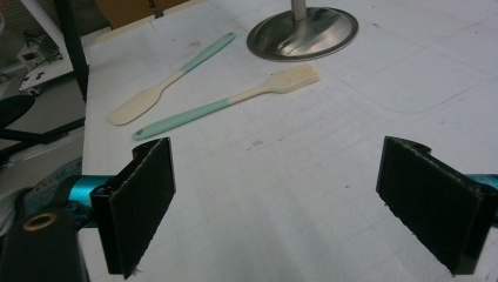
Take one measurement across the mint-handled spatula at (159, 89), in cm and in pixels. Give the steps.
Real size ≈ 20.6 cm
Endpoints: (112, 123), (234, 37)
Size in the image = √((234 - 112)² + (123 - 37)²) = 149 px
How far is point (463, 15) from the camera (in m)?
0.29
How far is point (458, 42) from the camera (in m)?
0.26
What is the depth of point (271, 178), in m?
0.20
